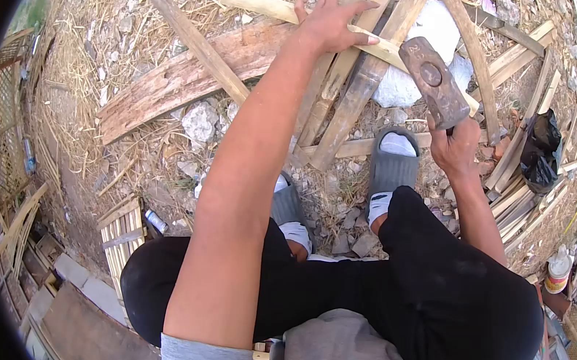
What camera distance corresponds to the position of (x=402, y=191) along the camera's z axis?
34.7 centimetres

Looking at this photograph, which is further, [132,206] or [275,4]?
[132,206]

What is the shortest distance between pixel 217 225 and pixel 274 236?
11.23 inches

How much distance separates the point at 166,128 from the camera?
1.715 feet

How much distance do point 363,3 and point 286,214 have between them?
1.481ft

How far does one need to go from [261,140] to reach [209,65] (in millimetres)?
282

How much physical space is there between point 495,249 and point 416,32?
39.3cm

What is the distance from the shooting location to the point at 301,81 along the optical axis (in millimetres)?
224

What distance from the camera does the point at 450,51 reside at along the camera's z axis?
0.280 m

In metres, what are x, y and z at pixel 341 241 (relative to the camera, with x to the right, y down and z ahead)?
(0.146, 0.175, 0.601)

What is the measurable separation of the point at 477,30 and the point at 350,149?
17.26 inches

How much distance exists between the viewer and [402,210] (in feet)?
1.078

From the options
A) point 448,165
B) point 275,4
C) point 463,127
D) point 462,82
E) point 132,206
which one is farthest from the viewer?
point 132,206

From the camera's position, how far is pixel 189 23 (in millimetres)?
316

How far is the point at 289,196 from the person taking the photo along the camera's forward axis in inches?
20.36

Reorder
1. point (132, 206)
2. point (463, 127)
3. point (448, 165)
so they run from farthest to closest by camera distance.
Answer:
point (132, 206) → point (448, 165) → point (463, 127)

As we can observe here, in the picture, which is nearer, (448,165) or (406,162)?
(448,165)

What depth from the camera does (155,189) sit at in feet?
2.005

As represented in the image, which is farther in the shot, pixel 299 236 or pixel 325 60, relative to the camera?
pixel 299 236

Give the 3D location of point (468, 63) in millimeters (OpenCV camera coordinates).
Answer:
(384, -255, 319)

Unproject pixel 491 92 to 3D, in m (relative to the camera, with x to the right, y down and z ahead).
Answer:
(0.421, -0.184, 0.298)

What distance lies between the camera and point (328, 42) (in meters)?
0.241

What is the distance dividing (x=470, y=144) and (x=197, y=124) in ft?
1.668
